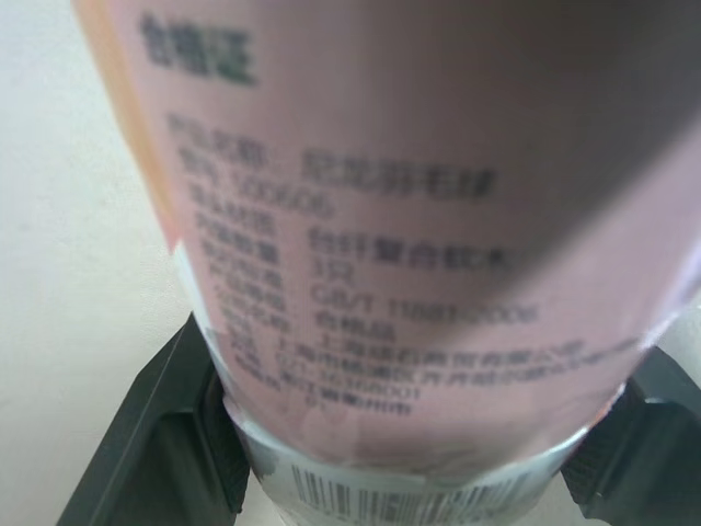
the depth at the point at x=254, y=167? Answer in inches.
1.7 inches
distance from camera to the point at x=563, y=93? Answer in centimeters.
3.7 centimeters
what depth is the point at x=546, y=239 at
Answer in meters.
0.043 meters
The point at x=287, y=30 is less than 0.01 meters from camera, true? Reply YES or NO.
NO
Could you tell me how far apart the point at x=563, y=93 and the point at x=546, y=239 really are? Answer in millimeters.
14 millimeters
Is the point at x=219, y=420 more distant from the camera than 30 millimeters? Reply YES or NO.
YES
